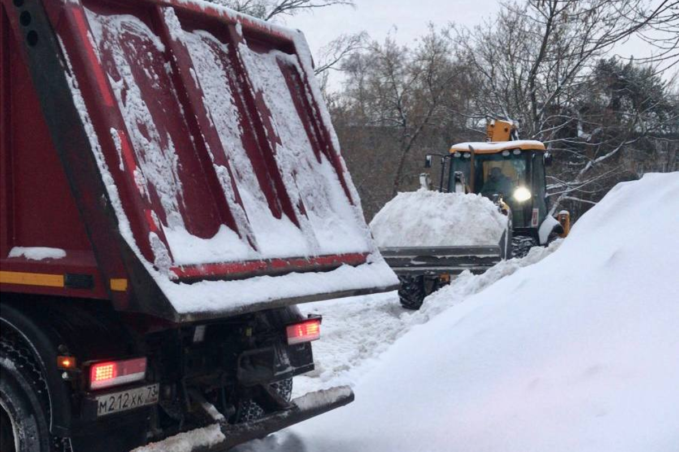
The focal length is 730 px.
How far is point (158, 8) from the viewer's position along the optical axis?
3.86m

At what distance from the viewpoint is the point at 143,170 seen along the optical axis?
3465mm

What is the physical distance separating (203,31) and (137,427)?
2237mm

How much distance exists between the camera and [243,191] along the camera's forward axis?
13.2 feet

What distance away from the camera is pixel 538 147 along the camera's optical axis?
563 inches

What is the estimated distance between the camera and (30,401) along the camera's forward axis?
3574mm

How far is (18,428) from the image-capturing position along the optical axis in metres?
3.61

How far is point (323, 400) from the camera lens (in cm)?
464

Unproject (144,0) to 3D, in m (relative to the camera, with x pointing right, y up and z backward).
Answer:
(-1.02, 1.18, -3.80)

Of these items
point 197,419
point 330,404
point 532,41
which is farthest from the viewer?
point 532,41

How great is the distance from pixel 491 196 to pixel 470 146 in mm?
1097

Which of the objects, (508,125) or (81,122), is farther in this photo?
(508,125)

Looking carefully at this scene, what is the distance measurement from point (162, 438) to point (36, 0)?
7.31 feet

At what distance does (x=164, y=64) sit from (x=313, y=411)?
89.2 inches

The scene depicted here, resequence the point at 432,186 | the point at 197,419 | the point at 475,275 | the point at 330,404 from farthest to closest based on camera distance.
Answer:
1. the point at 432,186
2. the point at 475,275
3. the point at 330,404
4. the point at 197,419

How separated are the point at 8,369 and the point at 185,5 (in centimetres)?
213

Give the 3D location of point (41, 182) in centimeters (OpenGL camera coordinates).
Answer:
(-150, 22, -367)

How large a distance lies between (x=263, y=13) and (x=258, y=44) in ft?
70.5

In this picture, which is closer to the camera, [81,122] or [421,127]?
[81,122]

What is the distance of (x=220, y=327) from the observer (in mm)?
4121

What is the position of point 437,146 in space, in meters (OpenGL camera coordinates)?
(4.36, 3.58, -32.59)

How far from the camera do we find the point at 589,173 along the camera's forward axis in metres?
28.8

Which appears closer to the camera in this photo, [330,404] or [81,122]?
[81,122]
